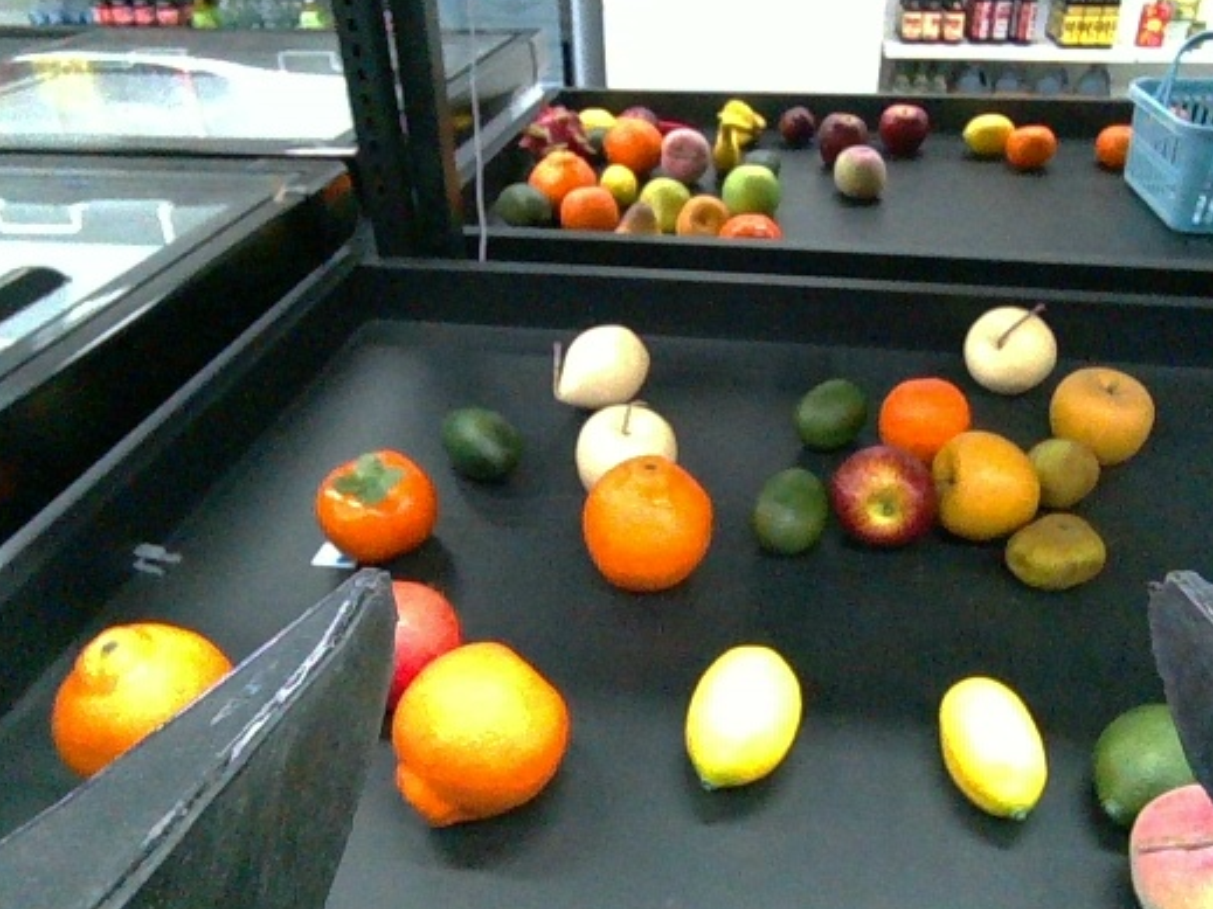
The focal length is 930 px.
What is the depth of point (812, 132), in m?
1.95
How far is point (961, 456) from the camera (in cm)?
74.7
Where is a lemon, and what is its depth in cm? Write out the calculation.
Location: (987, 730)
Edges: (958, 682), (1025, 816)
Apparent size = √((1025 - 958)² + (816 - 682)²) = 150 px
True size ≈ 8.5 cm
Depth = focal length × true size / apparent size = 930 × 8.5 / 150 = 52.7 cm
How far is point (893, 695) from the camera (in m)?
0.63
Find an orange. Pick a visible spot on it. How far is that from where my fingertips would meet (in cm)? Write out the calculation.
Where the fingertips would meet: at (763, 606), depth ≈ 10.0 cm
Orange: at (480, 718), depth ≈ 51.4 cm
Ahead = object depth - fingertip depth = 51.4 - 10.0 = 41.4 cm
Right of the fingertips ≈ -12.4 cm
Down from the fingertips ≈ 15.6 cm
Distance = √(ahead² + right² + down²) = √(41.4² + (-12.4)² + 15.6²) = 45.9 cm
